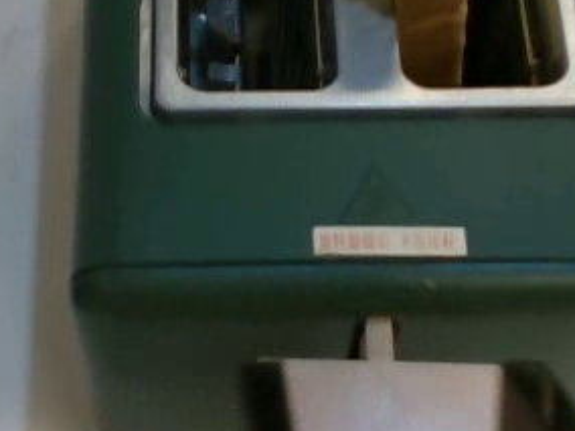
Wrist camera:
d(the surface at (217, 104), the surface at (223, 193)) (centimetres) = 2.0
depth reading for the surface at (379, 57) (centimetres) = 26.3
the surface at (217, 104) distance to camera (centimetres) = 25.5
